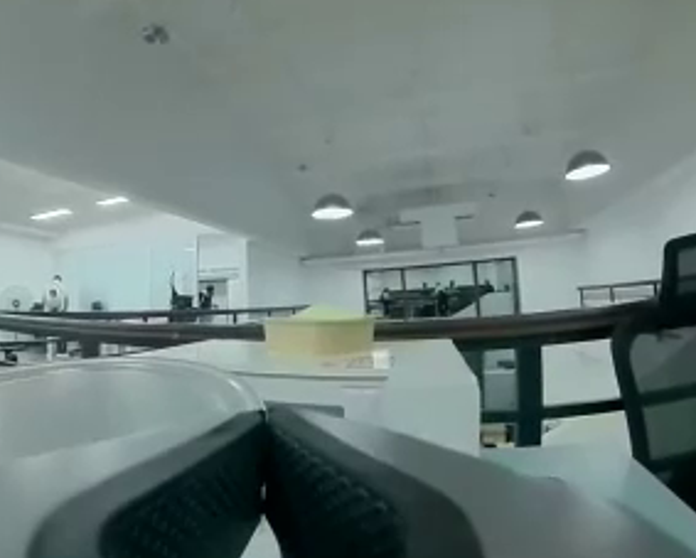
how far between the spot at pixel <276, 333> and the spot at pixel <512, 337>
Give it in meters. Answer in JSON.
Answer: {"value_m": 0.58}
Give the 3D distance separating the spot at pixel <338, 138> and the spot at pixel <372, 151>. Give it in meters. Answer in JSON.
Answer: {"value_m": 0.58}
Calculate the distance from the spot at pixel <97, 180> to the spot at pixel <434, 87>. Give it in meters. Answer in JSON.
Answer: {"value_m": 3.60}
